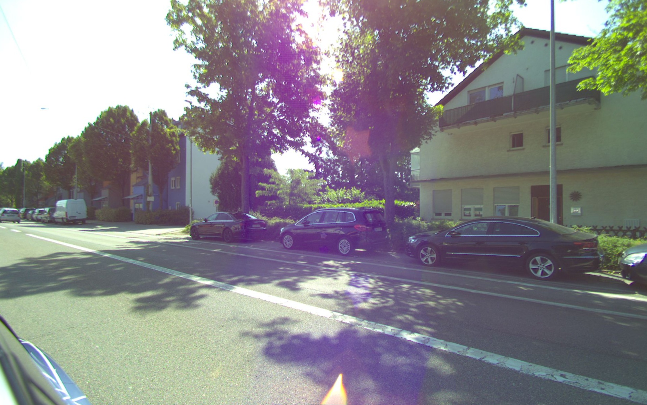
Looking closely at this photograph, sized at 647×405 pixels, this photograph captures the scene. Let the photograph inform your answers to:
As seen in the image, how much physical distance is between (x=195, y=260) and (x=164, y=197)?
102 ft

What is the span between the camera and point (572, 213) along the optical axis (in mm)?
15201

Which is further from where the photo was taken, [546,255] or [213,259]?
[213,259]

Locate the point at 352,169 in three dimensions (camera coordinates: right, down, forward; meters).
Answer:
(3.57, -3.19, 34.75)

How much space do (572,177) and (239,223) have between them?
15.3m

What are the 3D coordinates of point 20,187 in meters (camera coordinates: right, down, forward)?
(-62.89, -2.84, 70.92)

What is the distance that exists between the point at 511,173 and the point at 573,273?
9.72 metres

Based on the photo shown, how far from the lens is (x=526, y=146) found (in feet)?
55.0

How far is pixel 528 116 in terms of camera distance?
1607cm

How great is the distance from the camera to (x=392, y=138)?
13.2 metres

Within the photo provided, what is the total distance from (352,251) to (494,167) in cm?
1114

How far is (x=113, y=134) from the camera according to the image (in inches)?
1482

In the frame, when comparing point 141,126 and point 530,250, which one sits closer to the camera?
point 530,250

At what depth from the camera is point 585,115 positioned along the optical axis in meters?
15.0

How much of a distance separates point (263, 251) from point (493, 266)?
793cm

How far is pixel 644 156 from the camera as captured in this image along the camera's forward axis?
44.4 ft

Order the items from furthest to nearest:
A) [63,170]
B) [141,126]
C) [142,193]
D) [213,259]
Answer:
[63,170], [142,193], [141,126], [213,259]

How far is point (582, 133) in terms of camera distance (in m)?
15.1

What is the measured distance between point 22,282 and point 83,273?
1.09 meters

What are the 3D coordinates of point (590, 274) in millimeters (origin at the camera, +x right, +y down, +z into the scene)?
(6502, 1697, 8032)

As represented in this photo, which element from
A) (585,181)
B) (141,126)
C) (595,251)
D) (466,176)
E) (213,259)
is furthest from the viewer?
(141,126)

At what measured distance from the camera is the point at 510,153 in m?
17.4

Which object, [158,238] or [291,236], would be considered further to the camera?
[158,238]
